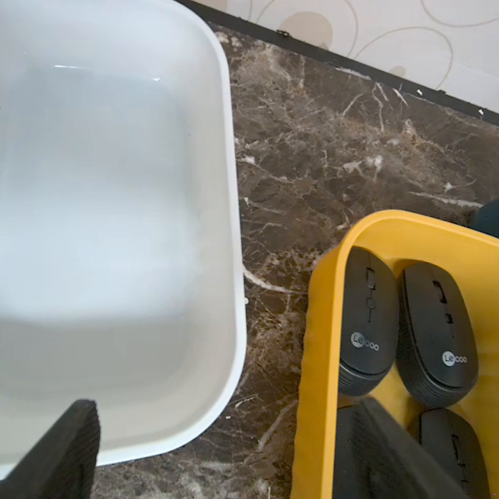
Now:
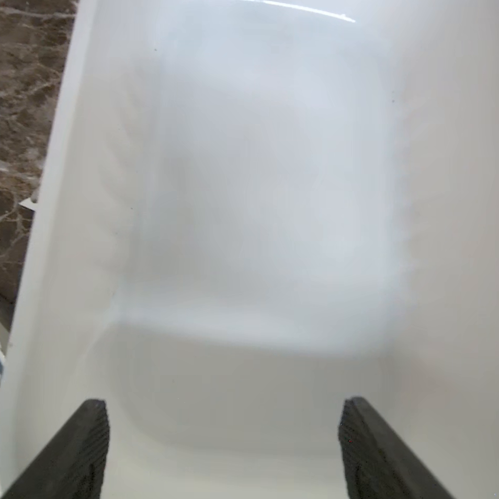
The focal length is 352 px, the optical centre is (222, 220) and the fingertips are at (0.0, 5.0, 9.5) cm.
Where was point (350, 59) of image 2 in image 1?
[155, 107]
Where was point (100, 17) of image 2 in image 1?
out of view
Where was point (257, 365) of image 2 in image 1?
[91, 334]
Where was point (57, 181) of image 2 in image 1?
out of view
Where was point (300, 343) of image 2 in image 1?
[123, 313]
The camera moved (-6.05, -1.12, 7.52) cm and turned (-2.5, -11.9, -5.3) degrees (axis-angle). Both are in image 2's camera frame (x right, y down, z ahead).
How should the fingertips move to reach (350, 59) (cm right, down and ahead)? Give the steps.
Match in image 1: (155, 107)
Lens distortion: small
Corrected for the turn = (155, 107) rotated by (2.5, 11.9, 5.3) degrees = (240, 89)
Disparity in x = 240 - 350 = -110 px
Pixels from centre = 240 - 222 = 18 px
Depth = (focal length * move right - pixels from centre * move ahead) / disparity = (352 * (-6.05) - 18 * 7.52) / (-110) = (-2129.6 - 135.36) / (-110) = -2264.96 / (-110) = 20.6 cm
Right of the camera ~ 7.5 cm
Down from the camera ~ -8.8 cm
Offset = (right, down, depth) - fingertips = (7.5, -8.8, 20.6) - (0.0, 5.0, 9.5) = (7.5, -13.8, 11.1) cm
Is that point where the fingertips would close? no
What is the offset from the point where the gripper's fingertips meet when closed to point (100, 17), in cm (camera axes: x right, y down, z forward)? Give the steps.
Match in image 1: out of view, so can't triangulate
Depth by eye ~ 12.1 cm
Right of the camera ~ -4.2 cm
Down from the camera ~ -6.5 cm
Offset = (right, down, depth) - fingertips = (-4.2, -6.5, 12.1) - (0.0, 5.0, 9.5) = (-4.2, -11.5, 2.6) cm
Is that point where the fingertips would close? no
